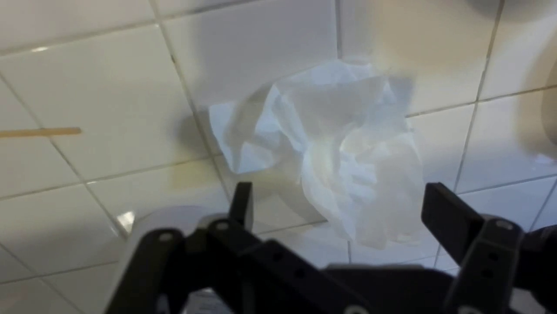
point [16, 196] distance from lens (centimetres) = 27
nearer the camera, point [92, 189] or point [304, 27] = point [304, 27]
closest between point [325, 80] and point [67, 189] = point [325, 80]
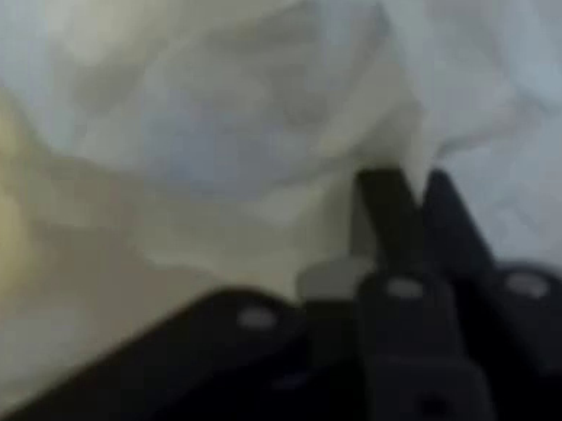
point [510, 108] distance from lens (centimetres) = 17
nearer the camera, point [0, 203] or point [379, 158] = point [379, 158]
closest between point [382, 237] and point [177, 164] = point [382, 237]
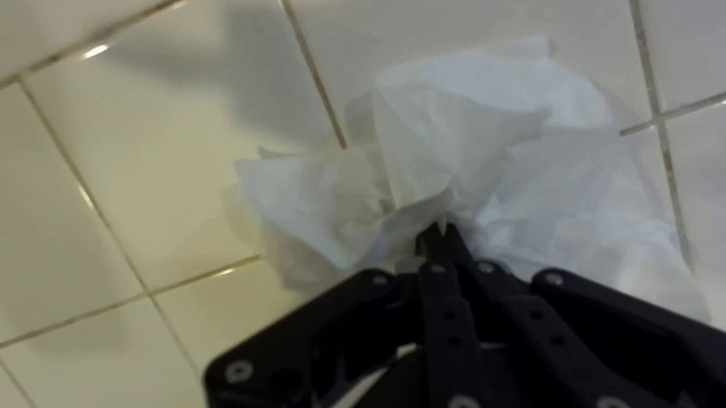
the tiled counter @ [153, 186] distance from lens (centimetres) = 17
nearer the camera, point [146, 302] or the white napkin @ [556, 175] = white napkin @ [556, 175]
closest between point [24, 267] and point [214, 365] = point [214, 365]
